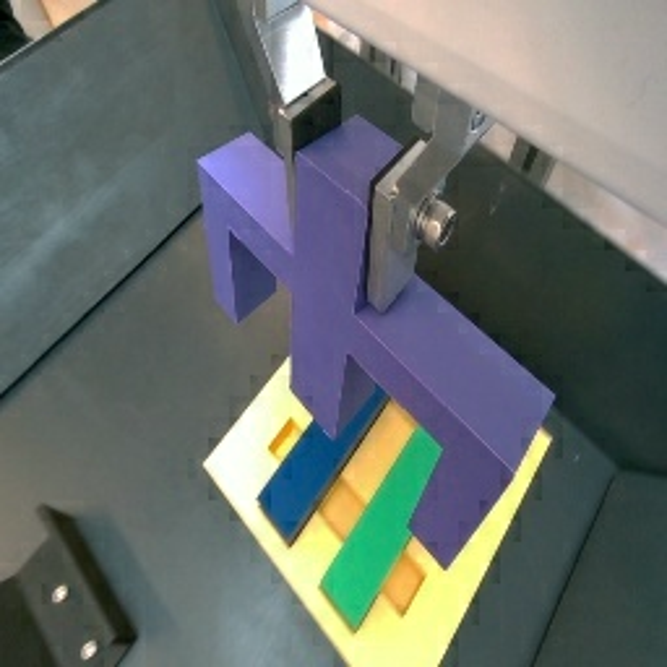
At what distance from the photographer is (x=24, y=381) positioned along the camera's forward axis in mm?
462

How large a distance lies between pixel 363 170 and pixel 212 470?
11.75 inches

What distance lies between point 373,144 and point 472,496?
0.311 feet

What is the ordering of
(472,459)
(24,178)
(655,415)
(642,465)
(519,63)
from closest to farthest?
1. (519,63)
2. (472,459)
3. (655,415)
4. (642,465)
5. (24,178)

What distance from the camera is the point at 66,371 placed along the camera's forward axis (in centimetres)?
46.7

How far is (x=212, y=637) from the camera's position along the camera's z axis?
1.208 feet

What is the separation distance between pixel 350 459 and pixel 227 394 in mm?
160

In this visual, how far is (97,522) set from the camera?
0.41 m

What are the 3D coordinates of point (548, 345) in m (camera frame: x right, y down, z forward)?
(0.231, 0.010, 0.420)

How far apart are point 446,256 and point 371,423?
0.607 ft

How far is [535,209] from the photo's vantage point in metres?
0.37

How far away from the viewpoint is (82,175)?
477 mm

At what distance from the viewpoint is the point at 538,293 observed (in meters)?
0.41

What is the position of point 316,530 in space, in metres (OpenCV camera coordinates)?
(-0.008, 0.128, 0.350)

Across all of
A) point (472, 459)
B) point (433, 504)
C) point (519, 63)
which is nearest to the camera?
point (519, 63)

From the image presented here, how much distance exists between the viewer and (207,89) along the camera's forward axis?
1.791 feet

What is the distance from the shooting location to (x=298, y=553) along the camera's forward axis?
343 millimetres

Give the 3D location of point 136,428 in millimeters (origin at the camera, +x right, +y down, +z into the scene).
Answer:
(-207, 78, 442)

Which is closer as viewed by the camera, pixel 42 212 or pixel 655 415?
pixel 655 415

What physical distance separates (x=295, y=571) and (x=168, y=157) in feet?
1.36

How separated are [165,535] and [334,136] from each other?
36.9cm

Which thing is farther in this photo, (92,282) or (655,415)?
(92,282)

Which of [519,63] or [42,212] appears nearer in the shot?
[519,63]
